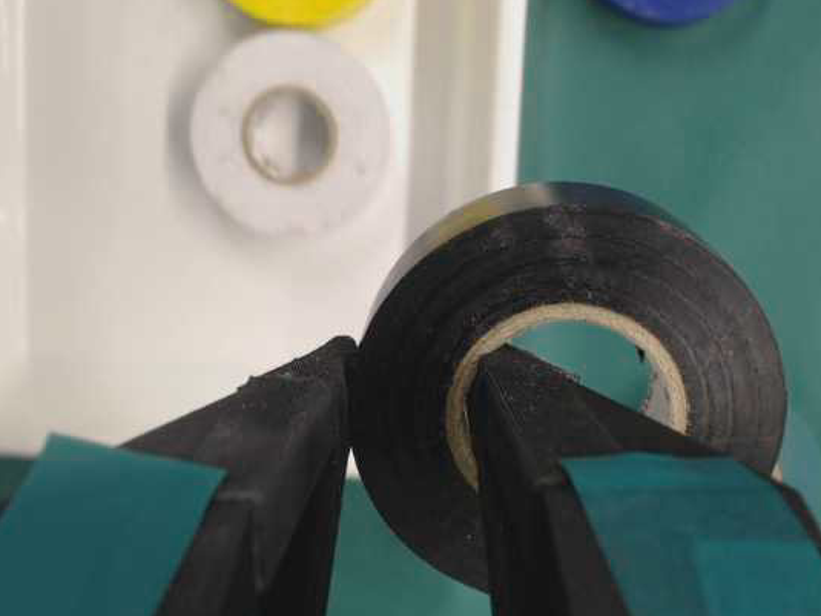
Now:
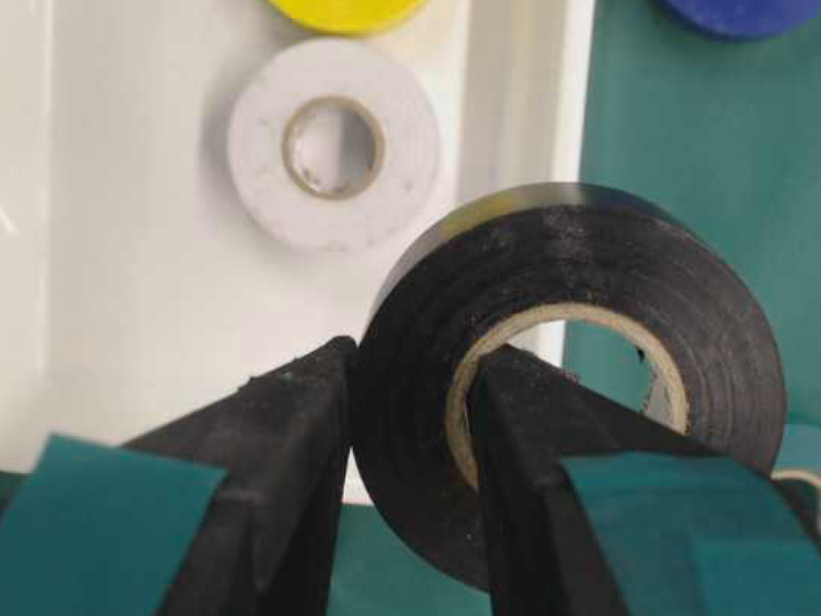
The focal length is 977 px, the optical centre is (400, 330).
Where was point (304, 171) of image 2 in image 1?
[264, 158]
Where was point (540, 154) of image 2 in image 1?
[483, 141]
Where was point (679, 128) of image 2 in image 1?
[615, 110]
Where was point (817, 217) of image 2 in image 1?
[748, 191]
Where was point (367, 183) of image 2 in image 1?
[322, 169]
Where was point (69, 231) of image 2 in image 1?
[42, 221]
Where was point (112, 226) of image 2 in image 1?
[83, 216]
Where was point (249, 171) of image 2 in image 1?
[210, 159]
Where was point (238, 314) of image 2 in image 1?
[205, 296]
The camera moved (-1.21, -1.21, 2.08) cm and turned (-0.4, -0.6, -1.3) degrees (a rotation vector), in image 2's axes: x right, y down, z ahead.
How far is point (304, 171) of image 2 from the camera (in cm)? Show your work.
Match in image 1: (264, 158)
Lens distortion: small
Corrected for the turn = (264, 158) rotated by (0.4, 0.6, 1.3) degrees = (278, 148)
Disparity in x = 278 − 304 = -26 px
Pixels from centre = 278 − 400 = -122 px
Depth = (focal length × move right − pixels from centre × move ahead) ÷ disparity = (977 × (-1.21) − (-122) × 2.08) ÷ (-26) = (-1182.17 − (-253.76)) ÷ (-26) = -928.41 ÷ (-26) = 35.7 cm
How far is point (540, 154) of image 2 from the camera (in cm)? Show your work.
Match in image 1: (483, 141)
Lens distortion: small
Corrected for the turn = (483, 141) rotated by (0.4, 0.6, 1.3) degrees = (498, 136)
Disparity in x = 498 − 540 = -42 px
Pixels from centre = 498 − 400 = 98 px
Depth = (focal length × move right − pixels from centre × move ahead) ÷ disparity = (977 × (-1.21) − 98 × 2.08) ÷ (-42) = (-1182.17 − 203.84) ÷ (-42) = -1386.01 ÷ (-42) = 33.0 cm
